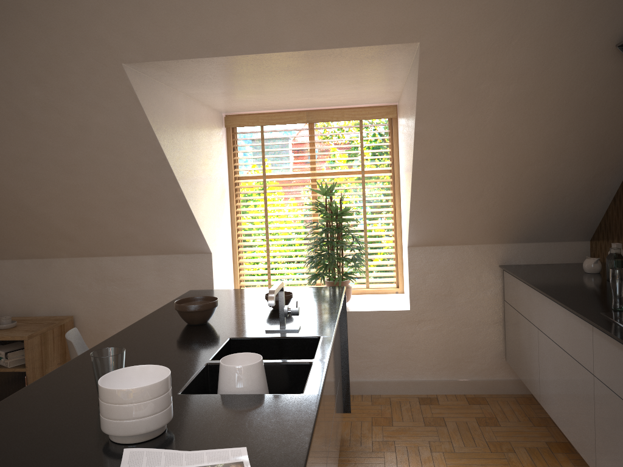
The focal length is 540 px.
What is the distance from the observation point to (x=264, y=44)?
8.36ft

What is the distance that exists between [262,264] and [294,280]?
0.31 metres

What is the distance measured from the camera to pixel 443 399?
3819 millimetres

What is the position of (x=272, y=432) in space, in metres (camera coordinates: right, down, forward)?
(-0.10, 0.57, 1.38)

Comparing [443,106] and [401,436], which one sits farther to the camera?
[401,436]

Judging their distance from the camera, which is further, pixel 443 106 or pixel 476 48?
pixel 443 106

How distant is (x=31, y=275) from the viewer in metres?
4.21

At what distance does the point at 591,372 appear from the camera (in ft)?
7.60

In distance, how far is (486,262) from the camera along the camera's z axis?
3845 mm

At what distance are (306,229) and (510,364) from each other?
6.13 feet

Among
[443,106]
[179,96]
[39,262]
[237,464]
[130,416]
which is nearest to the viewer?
[237,464]

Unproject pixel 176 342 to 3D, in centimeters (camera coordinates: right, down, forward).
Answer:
(-56, 55, 225)

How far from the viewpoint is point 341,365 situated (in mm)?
3329

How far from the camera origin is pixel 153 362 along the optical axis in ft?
6.56

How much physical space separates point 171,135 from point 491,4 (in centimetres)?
196

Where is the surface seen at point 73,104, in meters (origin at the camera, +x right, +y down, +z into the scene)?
(-1.28, -0.57, 2.90)

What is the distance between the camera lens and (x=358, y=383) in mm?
3967

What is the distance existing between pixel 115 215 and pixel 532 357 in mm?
2827

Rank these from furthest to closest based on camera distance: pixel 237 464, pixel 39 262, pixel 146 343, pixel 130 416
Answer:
pixel 39 262
pixel 146 343
pixel 130 416
pixel 237 464

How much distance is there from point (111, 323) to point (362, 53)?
2.86 meters

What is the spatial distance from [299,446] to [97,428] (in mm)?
563

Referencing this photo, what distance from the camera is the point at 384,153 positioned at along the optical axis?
4550mm

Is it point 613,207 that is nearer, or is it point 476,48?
point 476,48
